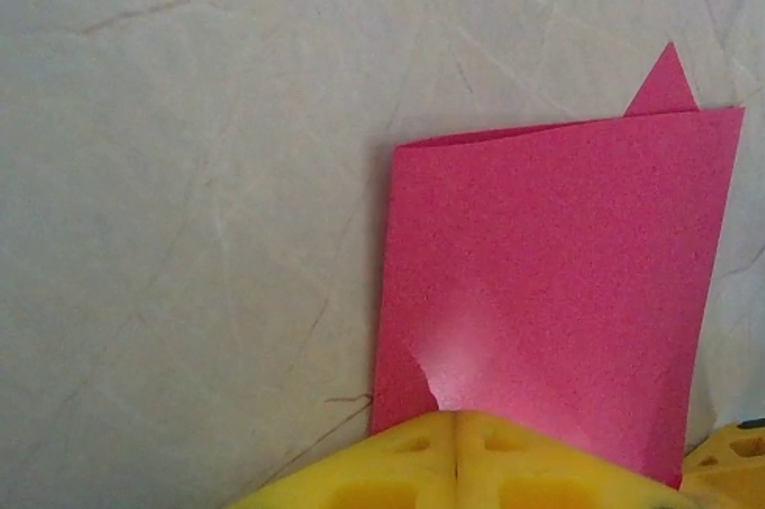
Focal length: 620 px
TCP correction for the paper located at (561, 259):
0.7 inches to the right, 0.9 inches up
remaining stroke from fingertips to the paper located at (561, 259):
0.7 inches
